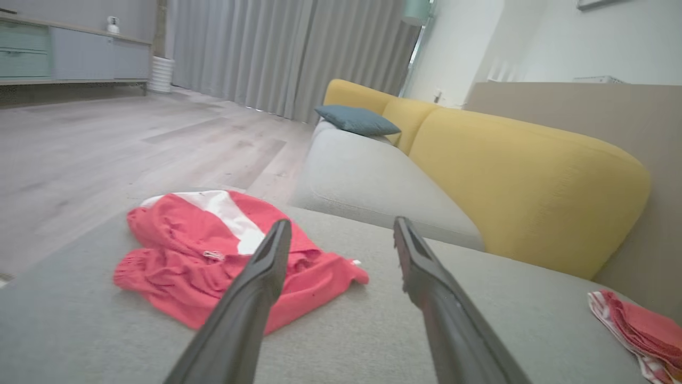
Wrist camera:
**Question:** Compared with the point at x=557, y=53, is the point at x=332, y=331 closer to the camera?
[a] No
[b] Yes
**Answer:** [b]

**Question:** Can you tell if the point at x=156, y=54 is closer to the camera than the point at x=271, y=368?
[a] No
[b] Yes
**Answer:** [a]

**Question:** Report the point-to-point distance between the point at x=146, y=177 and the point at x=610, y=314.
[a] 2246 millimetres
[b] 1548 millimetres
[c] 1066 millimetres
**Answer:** [b]

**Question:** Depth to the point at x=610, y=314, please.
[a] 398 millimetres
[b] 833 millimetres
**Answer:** [a]

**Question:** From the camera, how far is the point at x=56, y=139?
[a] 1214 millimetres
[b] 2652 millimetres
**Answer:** [a]

